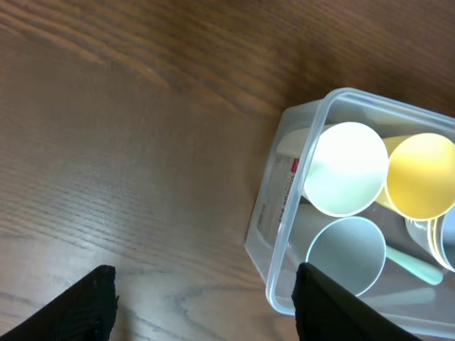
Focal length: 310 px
[request] Is the container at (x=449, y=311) at a distance of less than 190 millimeters from the tips of the gripper fingers?
[reply] Nope
